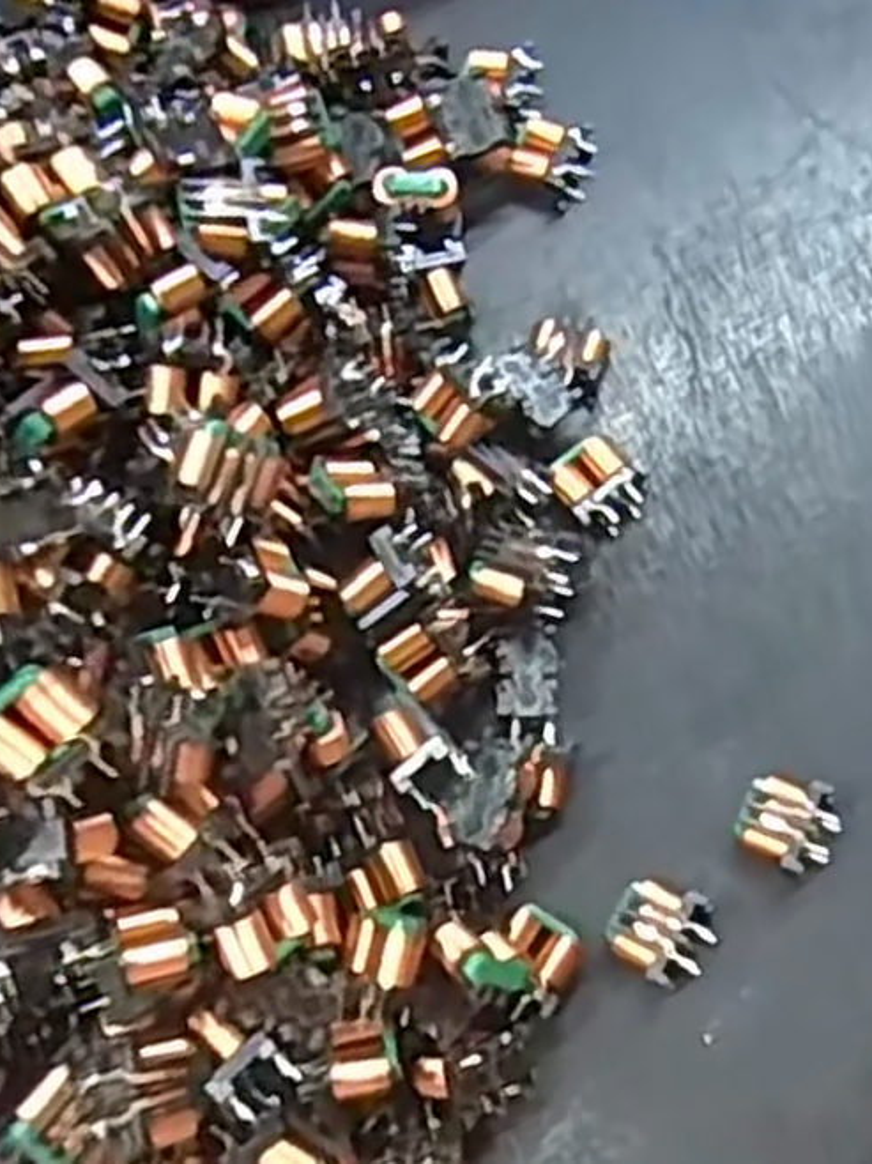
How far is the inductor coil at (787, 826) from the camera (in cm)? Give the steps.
Edges: (733, 826), (842, 826)
Physical span ≈ 2.6 cm
Span in pixels = 842 - 733 = 109 px
Focal length ≈ 1320 px
Depth = focal length · physical span / span in pixels = 1320 · 2.6 / 109 = 31.5 cm
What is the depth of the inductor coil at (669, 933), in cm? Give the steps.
Edges: (623, 890), (718, 944)
Physical span ≈ 2.5 cm
Span in pixels = √((718 - 623)² + (944 - 890)²) = 109 px
Depth = focal length · physical span / span in pixels = 1320 · 2.5 / 109 = 30.3 cm
